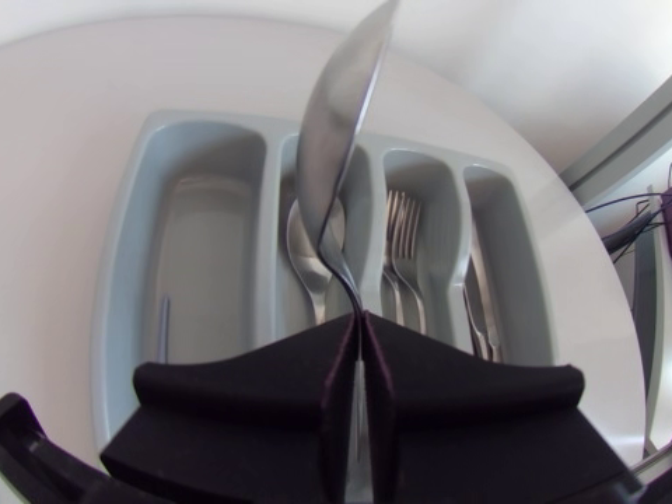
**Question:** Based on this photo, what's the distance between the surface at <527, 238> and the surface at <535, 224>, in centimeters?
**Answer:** 12.1 centimeters.

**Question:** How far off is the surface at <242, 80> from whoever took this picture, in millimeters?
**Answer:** 276 millimeters.

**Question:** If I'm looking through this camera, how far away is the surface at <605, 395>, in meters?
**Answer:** 0.241 meters.

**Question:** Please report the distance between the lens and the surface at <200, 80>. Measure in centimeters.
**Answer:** 26.2 centimeters.

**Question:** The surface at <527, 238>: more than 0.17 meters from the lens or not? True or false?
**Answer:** True.

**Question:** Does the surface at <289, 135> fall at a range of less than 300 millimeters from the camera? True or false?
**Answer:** True.

